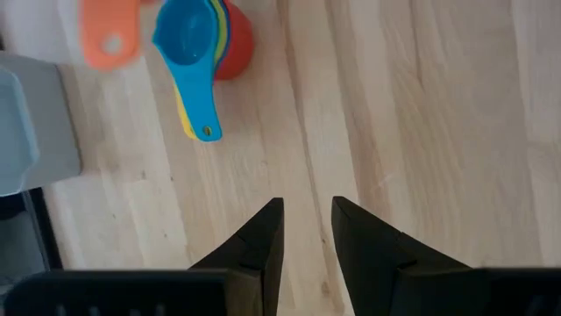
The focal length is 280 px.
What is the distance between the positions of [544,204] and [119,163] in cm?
48.6

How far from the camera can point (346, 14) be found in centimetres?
26.3

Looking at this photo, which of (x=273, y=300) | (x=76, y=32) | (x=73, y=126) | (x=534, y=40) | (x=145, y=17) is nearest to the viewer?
(x=273, y=300)

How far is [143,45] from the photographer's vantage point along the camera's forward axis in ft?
1.178

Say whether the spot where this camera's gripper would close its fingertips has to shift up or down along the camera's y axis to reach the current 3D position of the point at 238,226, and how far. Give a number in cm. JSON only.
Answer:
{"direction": "down", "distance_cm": 6.1}

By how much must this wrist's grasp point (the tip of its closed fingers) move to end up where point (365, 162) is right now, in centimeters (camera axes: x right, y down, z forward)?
(7.0, -1.7, 16.8)

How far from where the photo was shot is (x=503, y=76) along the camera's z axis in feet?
0.741

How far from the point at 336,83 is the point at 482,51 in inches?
4.78

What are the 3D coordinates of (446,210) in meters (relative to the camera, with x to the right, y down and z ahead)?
(0.149, 0.045, 0.257)

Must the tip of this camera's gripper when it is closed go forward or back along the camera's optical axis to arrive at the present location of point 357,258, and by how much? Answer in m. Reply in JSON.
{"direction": "back", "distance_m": 0.030}

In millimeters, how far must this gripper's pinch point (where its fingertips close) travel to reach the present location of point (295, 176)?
198

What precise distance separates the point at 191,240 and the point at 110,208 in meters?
0.155

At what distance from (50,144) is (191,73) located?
29.1cm

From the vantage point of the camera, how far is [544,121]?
0.723 ft

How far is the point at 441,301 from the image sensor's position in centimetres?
4.4

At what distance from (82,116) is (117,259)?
227mm

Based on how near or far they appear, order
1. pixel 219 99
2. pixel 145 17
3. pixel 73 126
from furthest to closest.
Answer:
pixel 73 126
pixel 145 17
pixel 219 99

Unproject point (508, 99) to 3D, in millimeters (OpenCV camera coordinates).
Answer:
(183, -50, 227)

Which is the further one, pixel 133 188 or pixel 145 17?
pixel 133 188

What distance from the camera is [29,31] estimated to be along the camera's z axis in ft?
1.442

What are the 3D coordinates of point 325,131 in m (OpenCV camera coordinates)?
(0.043, -0.030, 0.288)

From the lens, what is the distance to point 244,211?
0.340 metres

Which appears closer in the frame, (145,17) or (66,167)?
(145,17)

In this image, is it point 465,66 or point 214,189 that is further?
point 214,189

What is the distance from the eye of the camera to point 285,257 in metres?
0.328

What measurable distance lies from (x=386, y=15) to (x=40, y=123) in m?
0.458

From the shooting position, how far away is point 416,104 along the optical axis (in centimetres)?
25.3
